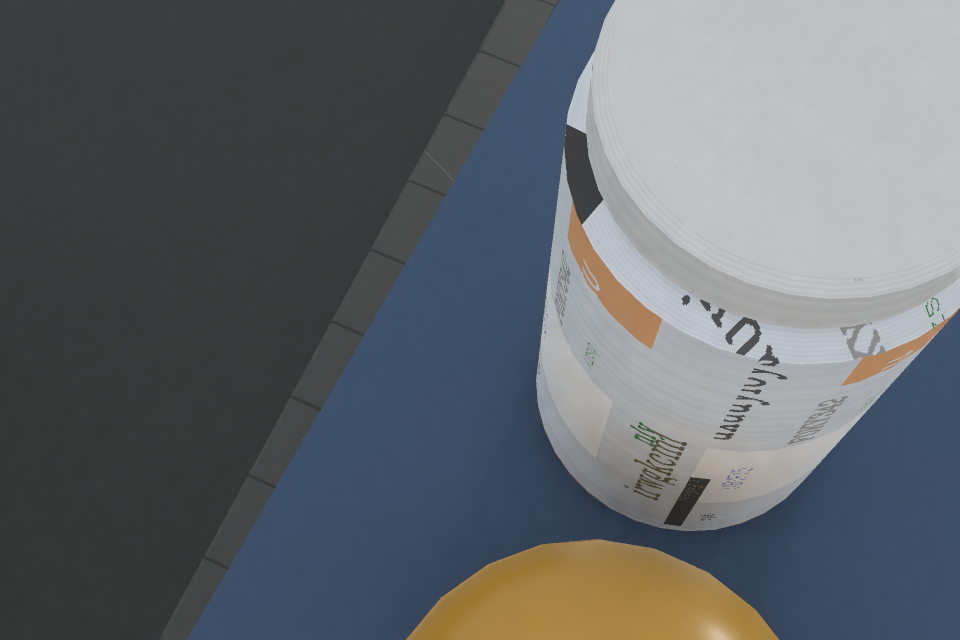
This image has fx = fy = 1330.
Input: Given the spot at (687, 501) and the spot at (905, 224), return the one farther from the camera.
Output: The spot at (687, 501)
Input: What depth would a depth sensor at the camera report for the spot at (557, 326)?
Output: 0.243m
Input: depth of the spot at (908, 385)
Output: 0.310m
Input: distance from camera to the spot at (199, 278)?
Output: 1.361m
Input: I need to know if the spot at (876, 555) is closer than 0.4m to the camera. Write 1 for yes and 0 for no.
Output: 1
